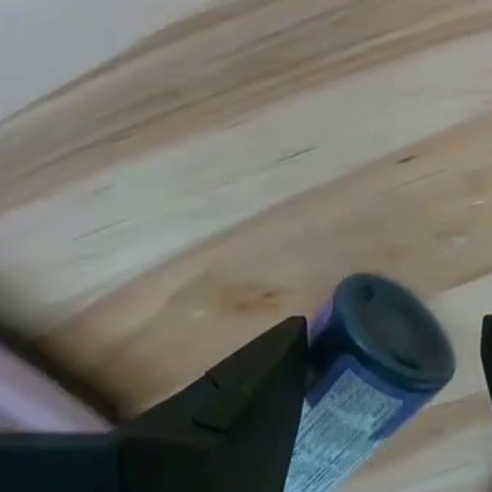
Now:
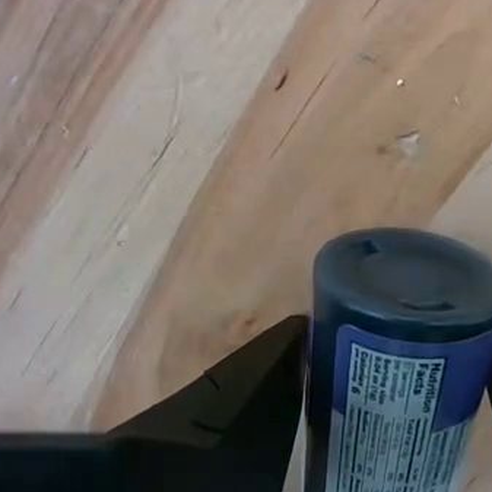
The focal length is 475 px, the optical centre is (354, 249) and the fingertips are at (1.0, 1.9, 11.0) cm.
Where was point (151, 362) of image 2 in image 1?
[174, 284]
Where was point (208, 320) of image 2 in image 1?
[240, 278]
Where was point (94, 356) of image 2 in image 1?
[133, 258]
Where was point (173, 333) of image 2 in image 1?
[206, 273]
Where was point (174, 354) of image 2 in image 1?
[197, 287]
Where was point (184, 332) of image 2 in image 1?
[217, 277]
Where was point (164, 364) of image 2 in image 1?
[183, 290]
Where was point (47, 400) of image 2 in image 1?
[66, 272]
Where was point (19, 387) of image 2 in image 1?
[48, 253]
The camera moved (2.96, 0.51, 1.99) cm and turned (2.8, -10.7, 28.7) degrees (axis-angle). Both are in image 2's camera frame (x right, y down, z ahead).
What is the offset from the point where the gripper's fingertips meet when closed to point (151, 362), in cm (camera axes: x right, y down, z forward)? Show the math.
Match in image 1: (174, 284)
Lens distortion: small
With the camera's turn undone = (174, 284) rotated by (-2.8, 10.7, -28.7) degrees = (308, 362)
Shift in x = 308 - 151 = 157 px
Pixels from centre = 308 - 354 = -46 px
Depth = (focal length * move right - pixels from centre * move ahead) / shift = (475 * 2.96 - (-46) * 1.99) / 157 = (1406 - (-91.54)) / 157 = 1497.54 / 157 = 9.5 cm
Right of the camera = (x - centre x) * depth / focal length = (151 - 354) * 9.5 / 475 = -4.1 cm
Down from the camera = (y - centre y) * depth / focal length = (362 - 249) * 9.5 / 475 = 2.3 cm
Offset = (right, down, depth) - fingertips = (-4.1, 2.3, 9.5) - (1.0, 1.9, 11.0) = (-5.1, 0.4, -1.5) cm
Would the fingertips close on that exact spot? no
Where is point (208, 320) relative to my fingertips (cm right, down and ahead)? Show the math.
Match in image 1: (240, 278)
Lens distortion: small
With the camera's turn undone = (240, 278) rotated by (-2.8, 10.7, -28.7) degrees = (360, 328)
Shift in x = 360 - 208 = 152 px
Pixels from centre = 360 - 354 = 6 px
Depth = (focal length * move right - pixels from centre * move ahead) / shift = (475 * 2.96 - 6 * 1.99) / 152 = (1406 - 11.94) / 152 = 1394.06 / 152 = 9.2 cm
Right of the camera = (x - centre x) * depth / focal length = (208 - 354) * 9.2 / 475 = -2.8 cm
Down from the camera = (y - centre y) * depth / focal length = (320 - 249) * 9.2 / 475 = 1.4 cm
Offset = (right, down, depth) - fingertips = (-2.8, 1.4, 9.2) - (1.0, 1.9, 11.0) = (-3.8, -0.5, -1.8) cm
Would the fingertips close on that exact spot? maybe
